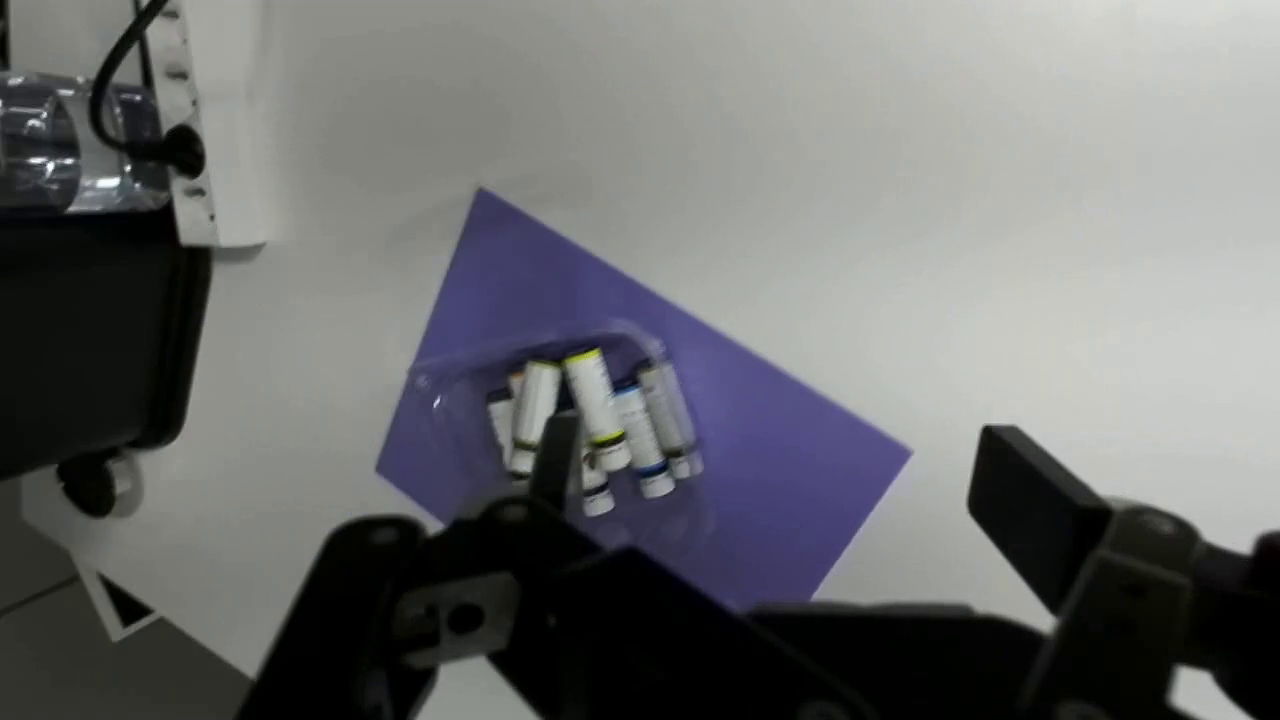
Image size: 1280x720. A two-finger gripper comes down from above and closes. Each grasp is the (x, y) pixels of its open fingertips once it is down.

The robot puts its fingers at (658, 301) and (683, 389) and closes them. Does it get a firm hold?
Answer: No

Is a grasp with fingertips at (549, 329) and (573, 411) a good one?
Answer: Yes

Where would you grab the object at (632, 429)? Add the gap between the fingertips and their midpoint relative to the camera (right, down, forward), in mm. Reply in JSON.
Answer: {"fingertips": [[591, 428], [701, 381]], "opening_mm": 86, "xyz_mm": [1, 27, 471]}

